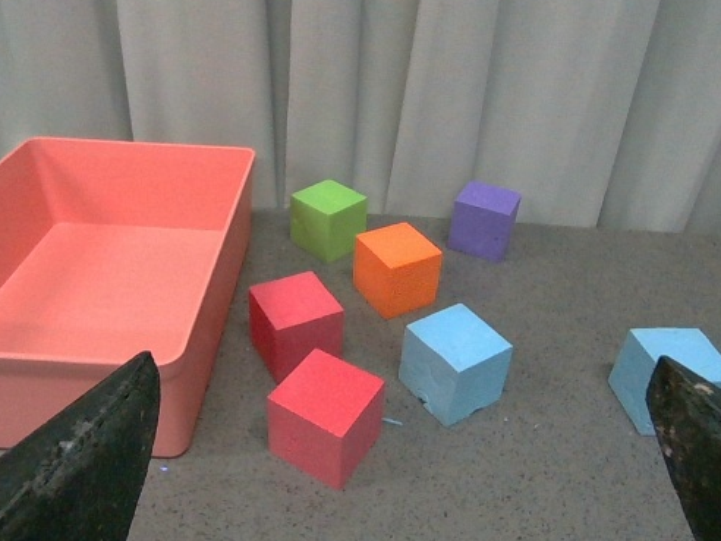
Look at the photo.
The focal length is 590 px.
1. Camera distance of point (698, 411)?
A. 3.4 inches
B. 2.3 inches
A
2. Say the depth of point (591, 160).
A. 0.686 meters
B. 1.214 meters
A
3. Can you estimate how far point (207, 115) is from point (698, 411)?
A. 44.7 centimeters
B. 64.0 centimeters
B
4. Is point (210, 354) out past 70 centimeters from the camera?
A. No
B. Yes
A
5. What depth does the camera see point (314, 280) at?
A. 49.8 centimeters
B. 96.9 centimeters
A
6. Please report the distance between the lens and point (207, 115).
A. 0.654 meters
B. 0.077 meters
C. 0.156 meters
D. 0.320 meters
A
